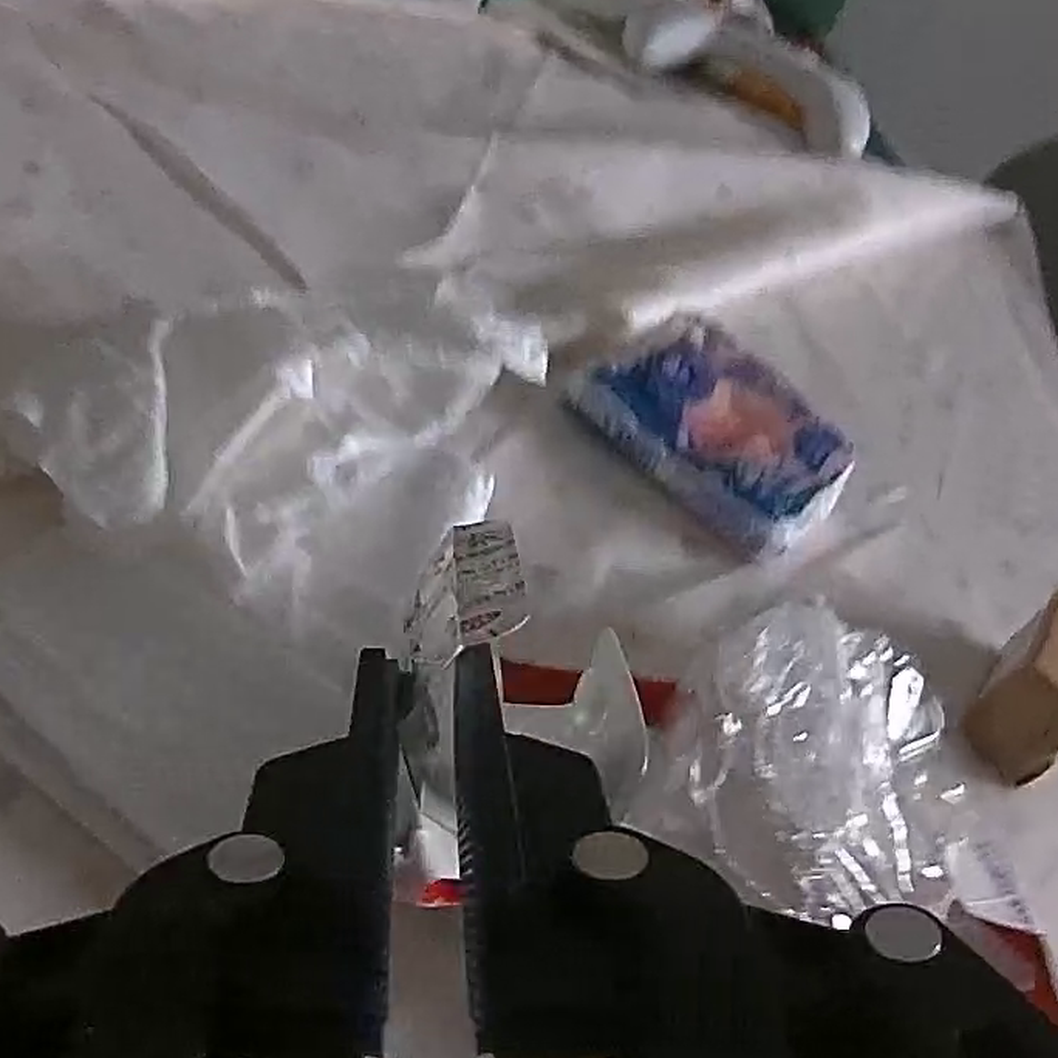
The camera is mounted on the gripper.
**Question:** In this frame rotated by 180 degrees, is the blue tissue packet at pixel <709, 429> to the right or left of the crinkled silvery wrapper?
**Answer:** left

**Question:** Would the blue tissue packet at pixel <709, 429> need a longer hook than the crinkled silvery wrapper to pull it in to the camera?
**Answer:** yes

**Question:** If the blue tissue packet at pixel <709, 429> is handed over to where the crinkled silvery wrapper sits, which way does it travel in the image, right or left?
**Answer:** left

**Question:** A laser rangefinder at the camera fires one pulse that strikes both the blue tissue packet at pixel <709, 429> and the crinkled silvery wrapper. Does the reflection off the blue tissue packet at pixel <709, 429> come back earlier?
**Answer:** no

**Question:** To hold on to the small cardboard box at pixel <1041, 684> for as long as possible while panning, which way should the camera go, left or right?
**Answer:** right

